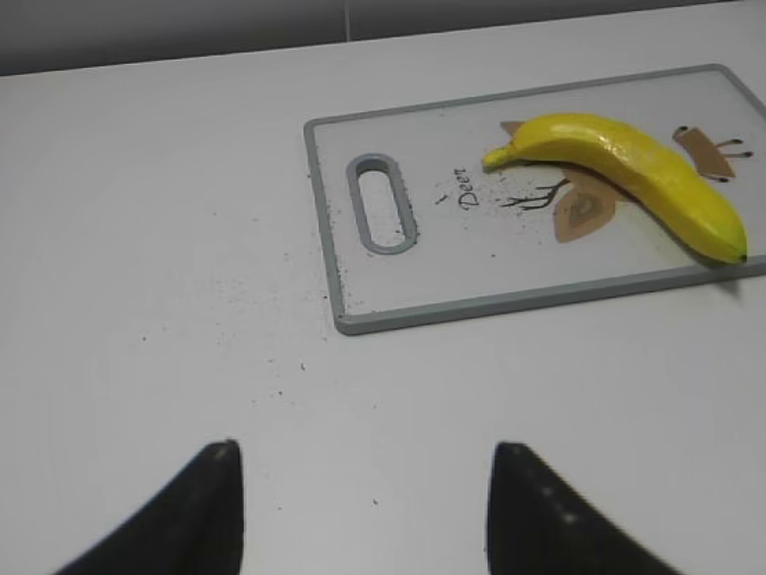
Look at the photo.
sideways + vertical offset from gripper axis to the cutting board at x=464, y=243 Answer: 7.2cm to the right; 4.7cm down
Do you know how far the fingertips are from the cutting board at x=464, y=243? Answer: 36.3cm
